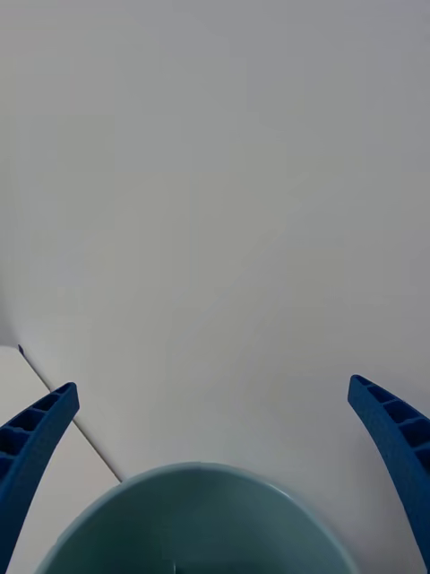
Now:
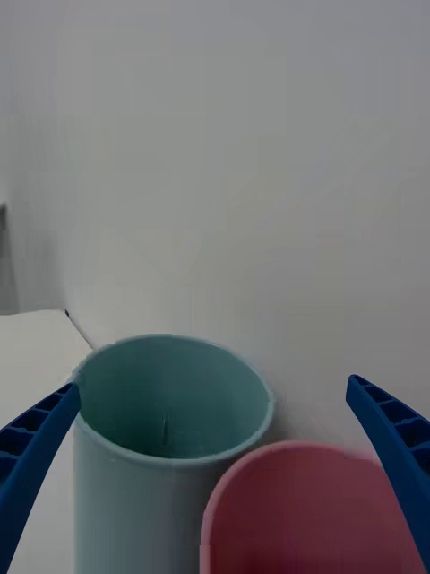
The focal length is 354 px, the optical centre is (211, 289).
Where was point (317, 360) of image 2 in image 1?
out of view
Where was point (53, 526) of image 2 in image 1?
out of view
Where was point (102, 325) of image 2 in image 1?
[67, 373]
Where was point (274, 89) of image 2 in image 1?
[359, 26]
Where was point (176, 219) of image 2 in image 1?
[159, 256]
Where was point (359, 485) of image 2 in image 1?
out of view
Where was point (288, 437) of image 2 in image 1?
out of view
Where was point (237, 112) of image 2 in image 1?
[269, 80]
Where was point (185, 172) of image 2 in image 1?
[170, 185]
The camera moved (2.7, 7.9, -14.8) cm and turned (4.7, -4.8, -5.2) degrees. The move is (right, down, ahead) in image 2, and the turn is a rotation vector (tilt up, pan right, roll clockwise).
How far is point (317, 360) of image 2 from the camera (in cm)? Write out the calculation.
In image 1: out of view, so can't triangulate
Estimated depth: about 29.4 cm
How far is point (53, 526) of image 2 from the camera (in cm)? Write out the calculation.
In image 1: out of view, so can't triangulate
Estimated depth: about 38.5 cm
